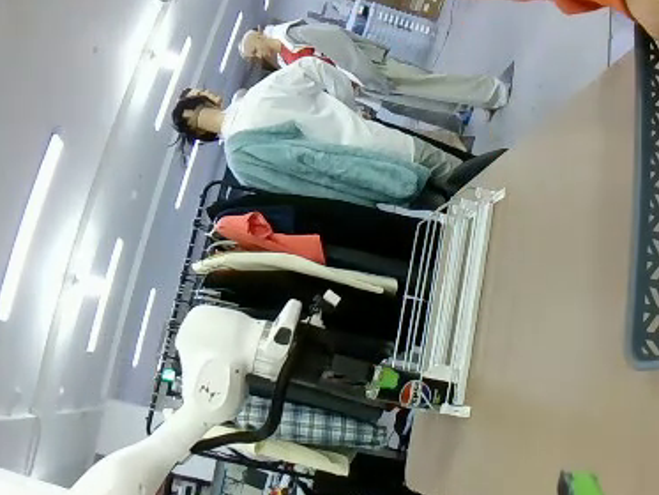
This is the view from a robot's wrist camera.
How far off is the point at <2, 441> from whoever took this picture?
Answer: 3124 mm.
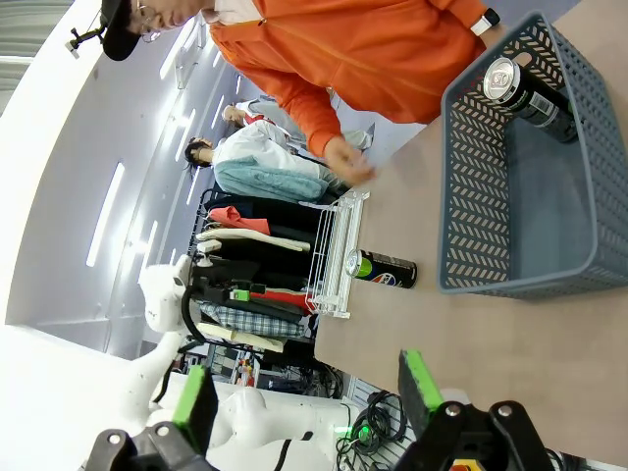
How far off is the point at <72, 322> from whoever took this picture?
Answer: 2593 mm.
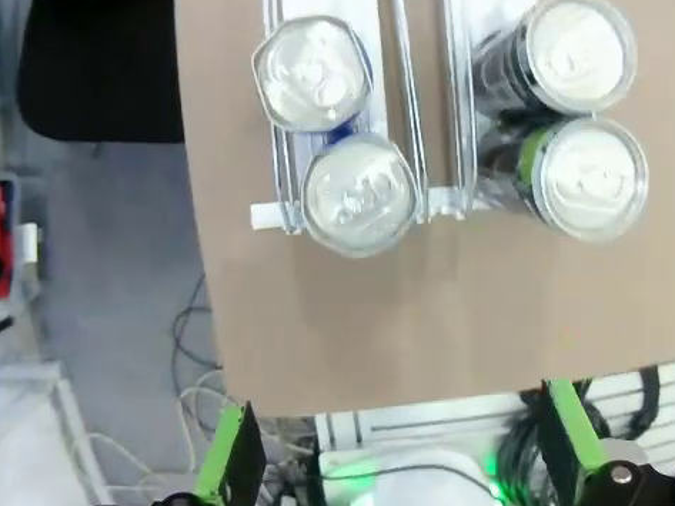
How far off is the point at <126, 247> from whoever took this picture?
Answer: 1358 mm.
